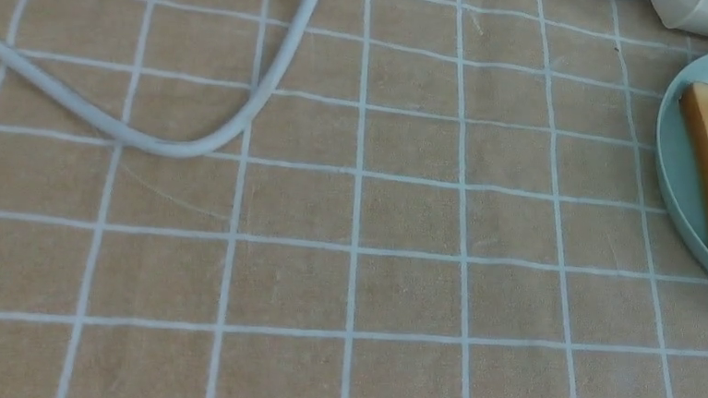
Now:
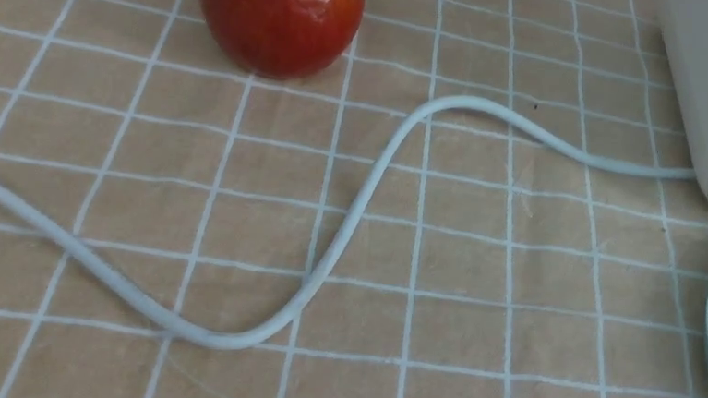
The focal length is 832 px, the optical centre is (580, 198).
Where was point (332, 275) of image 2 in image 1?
[280, 88]
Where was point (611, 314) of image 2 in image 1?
[564, 129]
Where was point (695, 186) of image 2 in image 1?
[648, 5]
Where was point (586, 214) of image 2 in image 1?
[538, 32]
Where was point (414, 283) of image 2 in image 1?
[365, 97]
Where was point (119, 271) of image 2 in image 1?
[61, 81]
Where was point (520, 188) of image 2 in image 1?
[469, 5]
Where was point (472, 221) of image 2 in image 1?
[422, 37]
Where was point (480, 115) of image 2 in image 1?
out of view
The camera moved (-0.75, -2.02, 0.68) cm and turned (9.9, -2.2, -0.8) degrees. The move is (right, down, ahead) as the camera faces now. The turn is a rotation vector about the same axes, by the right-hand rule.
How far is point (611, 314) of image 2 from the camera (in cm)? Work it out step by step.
Same point in image 1: (564, 129)
Lens distortion: small
Without the rotation = (564, 129) rotated by (-9.9, 2.2, 0.8) degrees = (596, 273)
Parallax in y = 273 - 314 = -41 px
Pixels from centre = 273 - 198 = 75 px
Depth = (focal length * move down - pixels from centre * move ahead) / parallax = (832 * (-2.02) - 75 * 0.68) / (-41) = (-1680.64 - 51) / (-41) = -1731.64 / (-41) = 42.2 cm
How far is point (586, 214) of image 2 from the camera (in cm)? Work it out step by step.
Same point in image 1: (538, 32)
Lens distortion: small
Without the rotation = (538, 32) rotated by (-9.9, 2.2, 0.8) degrees = (572, 178)
Parallax in y = 178 - 214 = -36 px
Pixels from centre = 178 - 198 = -20 px
Depth = (focal length * move down - pixels from centre * move ahead) / parallax = (832 * (-2.02) - (-20) * 0.68) / (-36) = (-1680.64 - (-13.6)) / (-36) = -1667.04 / (-36) = 46.3 cm
